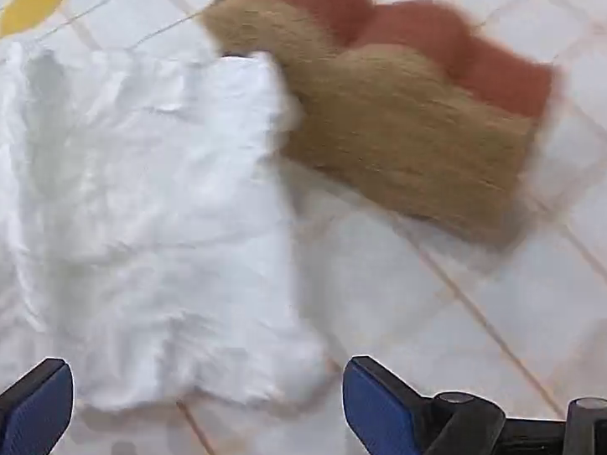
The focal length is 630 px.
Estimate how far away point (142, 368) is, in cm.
18.1
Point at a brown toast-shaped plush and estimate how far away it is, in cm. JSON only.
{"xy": [421, 113], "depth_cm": 16.5}
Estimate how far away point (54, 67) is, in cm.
19.0
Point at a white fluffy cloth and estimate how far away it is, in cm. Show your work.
Location: (113, 219)
Edge pixels: (118, 52), (133, 406)
Apparent span = √((133 - 118)² + (406 - 52)²) = 354 px
Actual span ≈ 11.0 cm
Distance from the camera = focal length · actual span / apparent span = 630 · 11.0 / 354 = 19.6 cm
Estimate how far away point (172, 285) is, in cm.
18.9
